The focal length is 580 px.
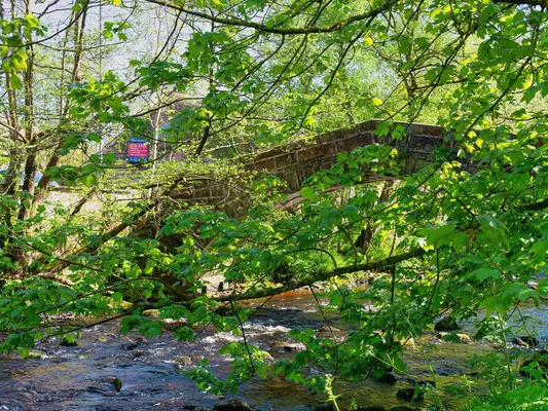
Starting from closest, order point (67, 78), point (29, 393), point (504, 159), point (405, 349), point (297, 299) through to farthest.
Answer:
1. point (504, 159)
2. point (29, 393)
3. point (405, 349)
4. point (67, 78)
5. point (297, 299)

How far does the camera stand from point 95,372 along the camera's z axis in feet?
24.4

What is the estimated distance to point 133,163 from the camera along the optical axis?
3539 millimetres

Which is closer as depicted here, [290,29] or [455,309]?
[290,29]

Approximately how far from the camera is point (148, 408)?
6154 millimetres

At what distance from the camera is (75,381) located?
22.9 ft

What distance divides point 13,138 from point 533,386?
332 inches

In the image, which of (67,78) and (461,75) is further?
(67,78)

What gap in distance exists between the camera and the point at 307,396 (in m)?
6.46

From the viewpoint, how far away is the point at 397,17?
58.9 feet

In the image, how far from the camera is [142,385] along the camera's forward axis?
22.9ft

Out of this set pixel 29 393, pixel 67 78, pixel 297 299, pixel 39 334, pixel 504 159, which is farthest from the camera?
pixel 297 299

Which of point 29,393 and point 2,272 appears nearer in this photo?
point 29,393

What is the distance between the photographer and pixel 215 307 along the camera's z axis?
12.7 ft

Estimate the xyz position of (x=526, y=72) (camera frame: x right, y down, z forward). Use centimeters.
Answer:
(182, -96, 421)

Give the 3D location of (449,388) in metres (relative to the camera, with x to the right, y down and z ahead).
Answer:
(1.45, 1.52, 4.84)

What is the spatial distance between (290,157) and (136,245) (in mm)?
7897

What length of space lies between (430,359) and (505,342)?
13.4 ft

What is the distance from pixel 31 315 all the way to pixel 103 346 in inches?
239

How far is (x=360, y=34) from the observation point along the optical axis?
3.37 metres

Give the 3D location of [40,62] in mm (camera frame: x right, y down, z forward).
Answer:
(-4120, -2532, 10294)

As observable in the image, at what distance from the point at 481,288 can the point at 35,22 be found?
2901 millimetres

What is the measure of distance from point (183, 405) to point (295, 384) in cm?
140
